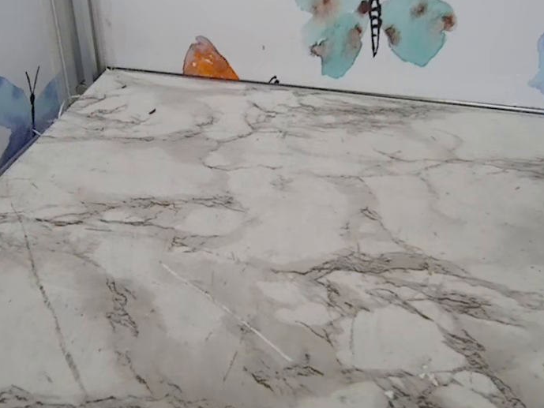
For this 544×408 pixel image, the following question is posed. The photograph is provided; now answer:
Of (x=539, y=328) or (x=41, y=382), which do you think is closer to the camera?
(x=41, y=382)

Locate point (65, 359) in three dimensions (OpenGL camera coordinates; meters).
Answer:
(-0.099, -0.070, -0.244)

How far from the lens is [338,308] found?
280mm

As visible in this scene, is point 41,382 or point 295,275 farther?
point 295,275

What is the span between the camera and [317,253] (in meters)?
0.311

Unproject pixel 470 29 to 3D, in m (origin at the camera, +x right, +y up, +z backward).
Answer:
(0.166, 0.139, -0.477)

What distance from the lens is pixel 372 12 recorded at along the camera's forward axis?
0.480 metres

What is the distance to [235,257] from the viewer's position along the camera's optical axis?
304 mm

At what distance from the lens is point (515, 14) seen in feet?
1.530

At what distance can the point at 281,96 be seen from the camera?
1.498ft

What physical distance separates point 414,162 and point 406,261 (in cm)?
10.0

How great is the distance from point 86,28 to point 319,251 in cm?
34.0

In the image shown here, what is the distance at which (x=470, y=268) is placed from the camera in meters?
0.310

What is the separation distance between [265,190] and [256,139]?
6.1cm

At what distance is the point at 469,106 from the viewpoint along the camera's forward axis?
1.522 ft

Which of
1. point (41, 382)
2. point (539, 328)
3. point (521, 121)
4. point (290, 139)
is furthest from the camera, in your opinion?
point (521, 121)

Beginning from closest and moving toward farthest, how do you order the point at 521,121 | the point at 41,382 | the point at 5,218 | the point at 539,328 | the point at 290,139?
the point at 41,382, the point at 539,328, the point at 5,218, the point at 290,139, the point at 521,121

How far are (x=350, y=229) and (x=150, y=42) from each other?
11.96 inches

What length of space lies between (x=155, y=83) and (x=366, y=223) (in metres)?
0.237

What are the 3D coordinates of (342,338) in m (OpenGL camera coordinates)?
(0.033, -0.062, -0.266)

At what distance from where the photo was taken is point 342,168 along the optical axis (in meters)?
0.378

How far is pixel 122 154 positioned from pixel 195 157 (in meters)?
0.053
